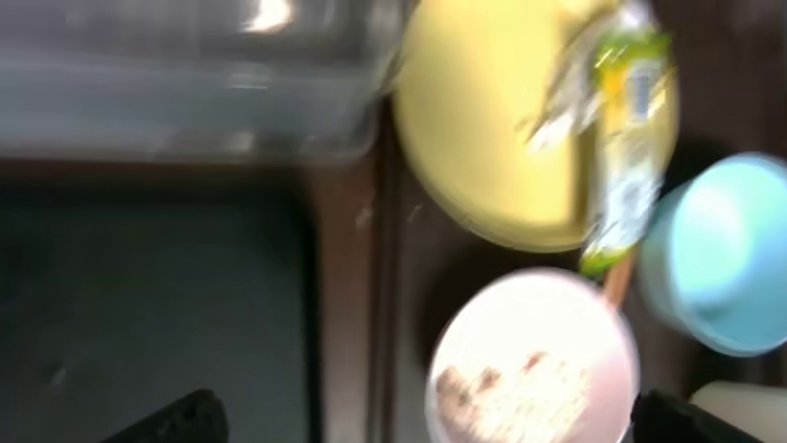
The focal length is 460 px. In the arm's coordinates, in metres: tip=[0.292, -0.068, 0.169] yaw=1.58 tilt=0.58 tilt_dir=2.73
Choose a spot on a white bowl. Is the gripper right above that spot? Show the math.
White bowl: at (530, 386)
Spot straight below the gripper: (347, 331)
Gap right in the image ≈ 0.115 m
Gap up in the image ≈ -0.036 m
Image right, in the arm's axes = (cos(yaw), sin(yaw)) = (cos(1.58), sin(1.58)) = (-0.009, 1.000)
Image up, in the arm's axes = (-sin(yaw), cos(yaw)) = (-1.000, -0.009)
Move = gap right × image right + gap up × image up = 0.115 × (-0.009, 1.000) + (-0.036) × (-1.000, -0.009) = (0.035, 0.115) m
Goal = tip + move = (0.292, -0.068) + (0.035, 0.115) = (0.327, 0.047) m
Length of the move = √(0.035² + 0.115²) = 0.120 m
Lined up (within 0.02 m)? 0.120 ≥ 0.02, so no
